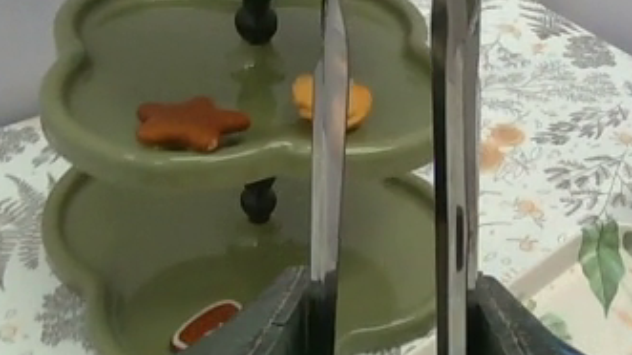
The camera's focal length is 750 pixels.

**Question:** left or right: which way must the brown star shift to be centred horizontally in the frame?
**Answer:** right

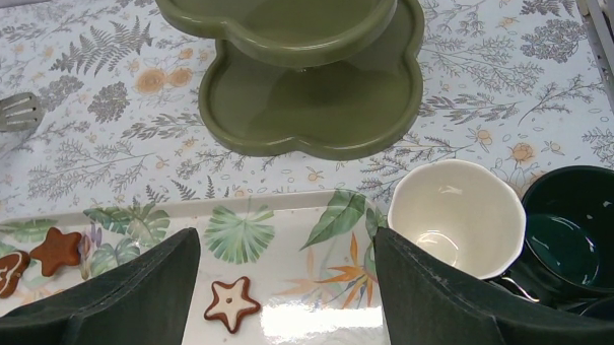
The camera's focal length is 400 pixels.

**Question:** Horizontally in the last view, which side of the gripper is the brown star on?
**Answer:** left

